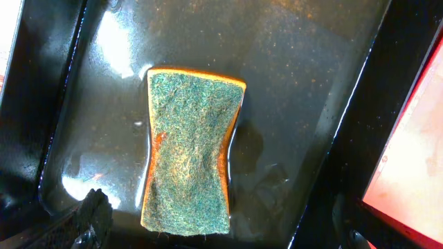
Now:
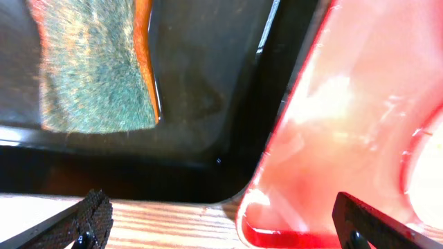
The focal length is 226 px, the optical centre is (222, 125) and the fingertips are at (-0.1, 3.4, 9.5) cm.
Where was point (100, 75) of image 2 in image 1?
[192, 191]
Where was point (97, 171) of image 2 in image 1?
out of view
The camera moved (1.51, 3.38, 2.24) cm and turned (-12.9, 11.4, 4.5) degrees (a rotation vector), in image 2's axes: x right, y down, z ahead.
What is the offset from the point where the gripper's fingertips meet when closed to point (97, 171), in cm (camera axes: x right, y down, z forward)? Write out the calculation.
Same point in image 1: out of view, so can't triangulate
Estimated depth ≈ 13.8 cm
Right of the camera = (x - centre x) · depth / focal length = (97 - 222) · 13.8 / 226 = -7.6 cm
Down from the camera = (y - centre y) · depth / focal length = (171 - 125) · 13.8 / 226 = 2.8 cm
From the fingertips = (right, down, depth) - fingertips = (-7.6, 2.8, 13.8) - (-0.1, 3.4, 9.5) = (-7.5, -0.6, 4.3) cm
Between the fingers? no
